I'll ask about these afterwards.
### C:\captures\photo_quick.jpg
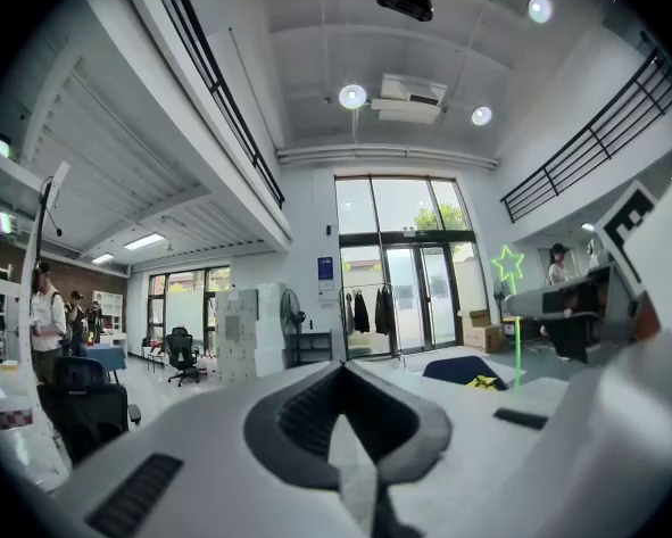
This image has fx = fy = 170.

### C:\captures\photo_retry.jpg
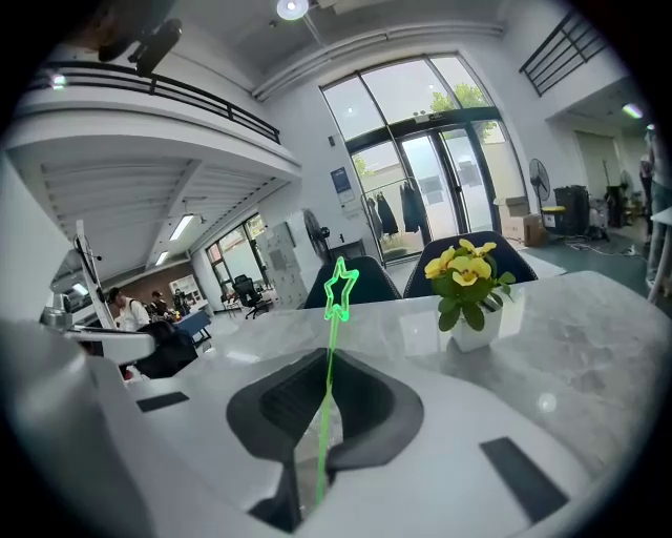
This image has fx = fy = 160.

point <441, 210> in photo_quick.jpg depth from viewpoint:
13.1 feet.
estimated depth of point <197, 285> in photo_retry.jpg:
16.2 feet.
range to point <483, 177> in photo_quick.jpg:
13.0 feet.
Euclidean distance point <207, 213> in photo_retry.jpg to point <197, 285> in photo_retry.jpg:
10.9 feet.
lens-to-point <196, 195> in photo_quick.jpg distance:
5.4 feet.
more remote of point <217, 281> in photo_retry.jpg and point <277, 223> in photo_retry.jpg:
Point <217, 281> in photo_retry.jpg.
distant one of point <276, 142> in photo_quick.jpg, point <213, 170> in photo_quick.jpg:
Point <276, 142> in photo_quick.jpg.
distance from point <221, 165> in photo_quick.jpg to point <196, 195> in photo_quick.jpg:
1.9 feet.
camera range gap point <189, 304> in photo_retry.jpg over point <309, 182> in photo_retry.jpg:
4.9 feet.
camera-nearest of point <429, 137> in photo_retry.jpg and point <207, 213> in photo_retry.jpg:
Point <429, 137> in photo_retry.jpg.
